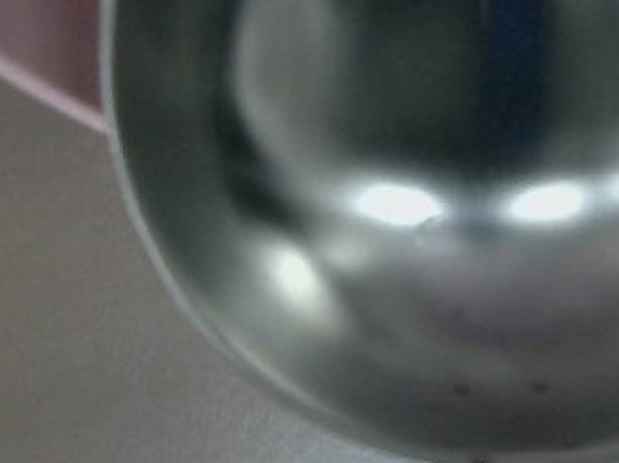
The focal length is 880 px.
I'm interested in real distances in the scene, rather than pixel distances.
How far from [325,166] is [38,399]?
19.3 cm

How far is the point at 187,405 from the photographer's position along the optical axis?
0.277 meters

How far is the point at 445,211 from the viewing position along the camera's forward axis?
105mm

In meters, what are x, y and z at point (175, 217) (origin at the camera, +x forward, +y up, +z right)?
(0.106, 0.002, -0.015)

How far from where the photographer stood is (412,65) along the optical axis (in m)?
0.105

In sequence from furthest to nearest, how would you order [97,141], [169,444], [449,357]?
[169,444] > [97,141] > [449,357]

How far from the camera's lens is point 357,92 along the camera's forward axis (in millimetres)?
105

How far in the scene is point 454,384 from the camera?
10.2 cm

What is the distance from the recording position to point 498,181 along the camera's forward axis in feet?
0.346

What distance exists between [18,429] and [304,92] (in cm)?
20.8

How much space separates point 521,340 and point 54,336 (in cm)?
18.3

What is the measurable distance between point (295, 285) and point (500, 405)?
2.8cm

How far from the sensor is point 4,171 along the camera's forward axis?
22.4 cm

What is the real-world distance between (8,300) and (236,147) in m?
0.162

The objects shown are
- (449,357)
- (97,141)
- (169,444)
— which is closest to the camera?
(449,357)

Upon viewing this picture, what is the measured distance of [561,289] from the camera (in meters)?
0.102

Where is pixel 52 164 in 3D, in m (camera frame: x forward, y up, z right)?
(0.223, 0.017, -0.062)

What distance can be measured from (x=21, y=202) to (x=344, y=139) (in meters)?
0.145

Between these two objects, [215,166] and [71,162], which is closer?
[215,166]

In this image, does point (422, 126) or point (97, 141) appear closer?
point (422, 126)

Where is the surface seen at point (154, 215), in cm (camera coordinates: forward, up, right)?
(10.7, 0.2, -1.8)

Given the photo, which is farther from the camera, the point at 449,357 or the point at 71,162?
the point at 71,162

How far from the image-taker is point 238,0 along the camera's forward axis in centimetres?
10.6
